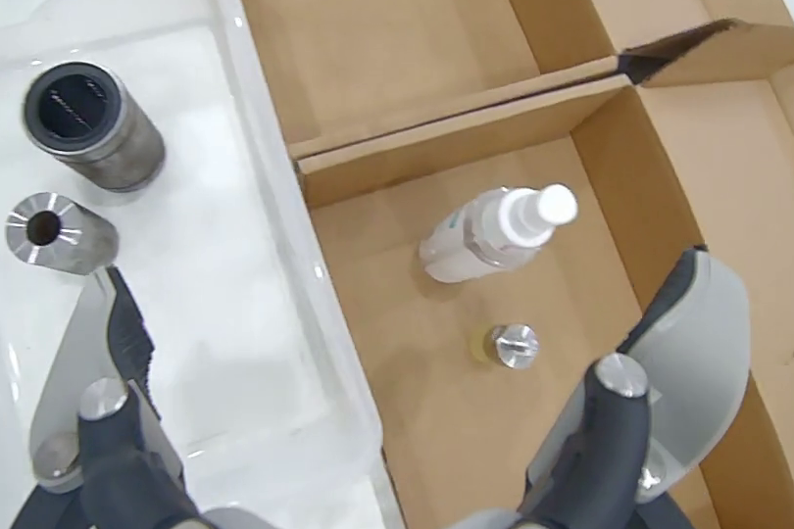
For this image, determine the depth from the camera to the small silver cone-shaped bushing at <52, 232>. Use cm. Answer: 24 cm
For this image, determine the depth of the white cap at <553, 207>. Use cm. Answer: 18 cm
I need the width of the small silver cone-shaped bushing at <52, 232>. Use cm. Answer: 4 cm
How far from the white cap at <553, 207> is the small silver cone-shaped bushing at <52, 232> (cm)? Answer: 25 cm
